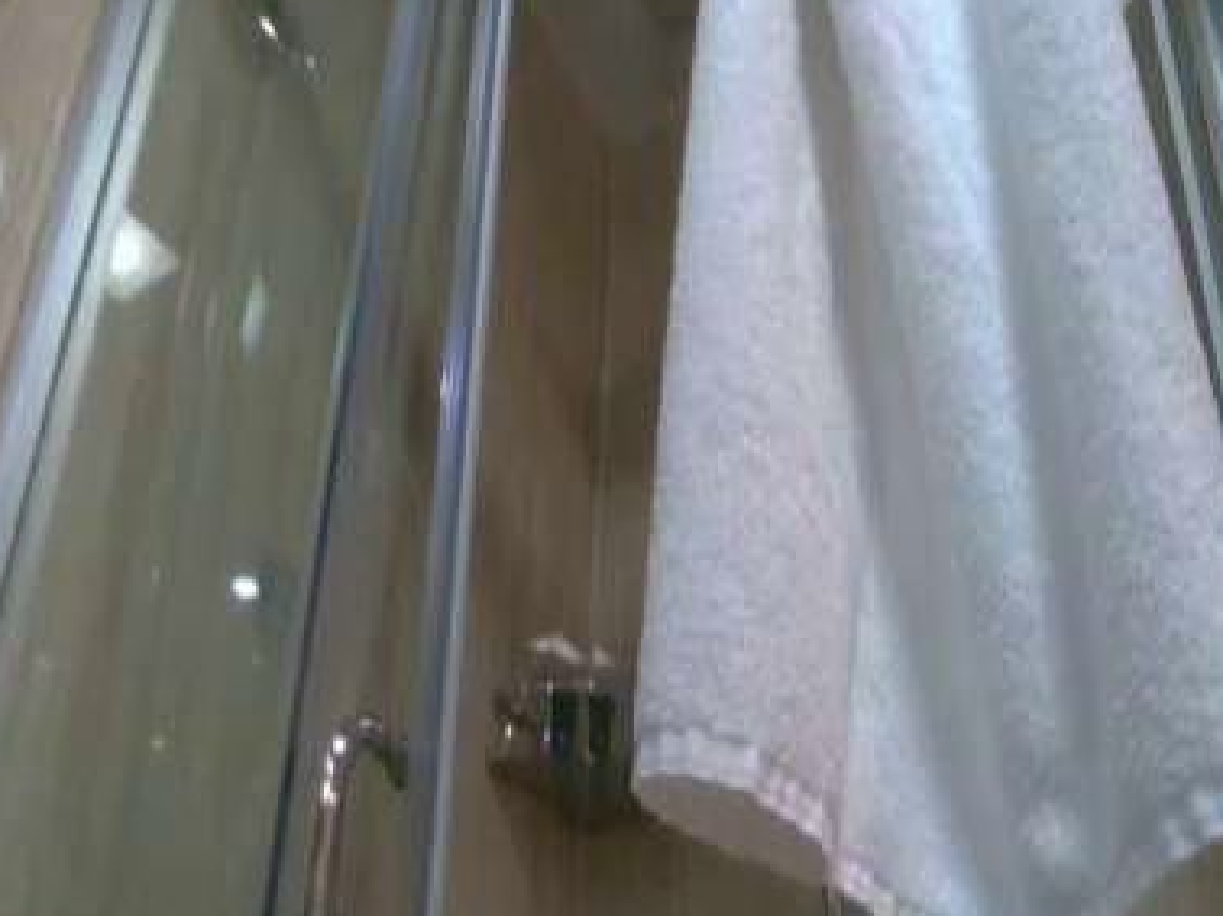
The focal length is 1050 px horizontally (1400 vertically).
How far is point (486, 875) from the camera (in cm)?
128.0
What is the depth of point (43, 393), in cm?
86.8
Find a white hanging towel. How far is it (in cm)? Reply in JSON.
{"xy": [923, 393], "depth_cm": 45.7}
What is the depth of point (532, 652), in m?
1.43
